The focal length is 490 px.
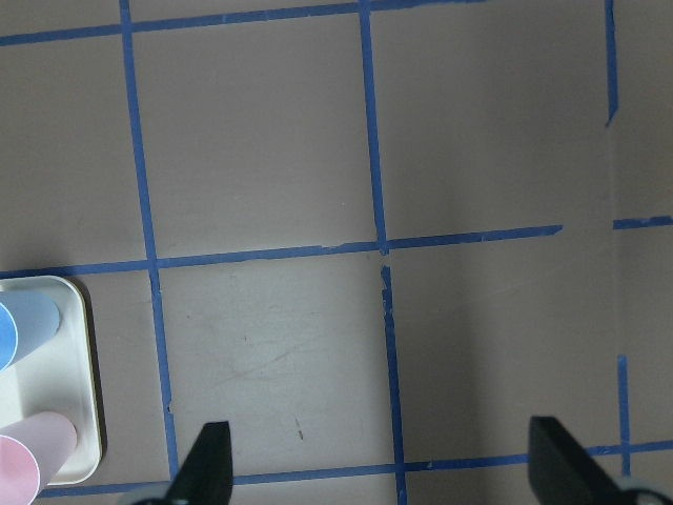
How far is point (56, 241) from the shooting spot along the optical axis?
0.510 meters

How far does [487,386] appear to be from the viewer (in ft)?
1.713

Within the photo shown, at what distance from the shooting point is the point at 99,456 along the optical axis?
51.9 cm

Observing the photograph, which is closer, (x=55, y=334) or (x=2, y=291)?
(x=2, y=291)

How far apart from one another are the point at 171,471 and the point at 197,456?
1.561ft

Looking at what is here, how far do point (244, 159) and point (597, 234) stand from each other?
37.1 cm

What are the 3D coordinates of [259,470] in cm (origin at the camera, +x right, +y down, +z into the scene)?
(-9.2, 23.5, 53.1)

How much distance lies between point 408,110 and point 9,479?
509mm

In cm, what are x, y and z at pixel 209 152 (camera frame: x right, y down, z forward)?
(-13.7, -10.3, 50.0)

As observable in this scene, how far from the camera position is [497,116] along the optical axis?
1.625 ft

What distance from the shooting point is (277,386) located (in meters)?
0.523

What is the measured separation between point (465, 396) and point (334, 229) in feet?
0.737

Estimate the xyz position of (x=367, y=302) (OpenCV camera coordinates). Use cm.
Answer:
(2.4, 5.2, 51.4)

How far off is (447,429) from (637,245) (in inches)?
10.89

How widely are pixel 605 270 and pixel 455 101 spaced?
0.234m

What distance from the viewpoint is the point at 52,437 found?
48.1 cm

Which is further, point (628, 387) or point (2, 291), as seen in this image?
point (628, 387)

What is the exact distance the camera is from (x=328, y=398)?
524mm

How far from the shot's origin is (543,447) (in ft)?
0.415

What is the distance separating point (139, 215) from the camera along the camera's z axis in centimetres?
50.7
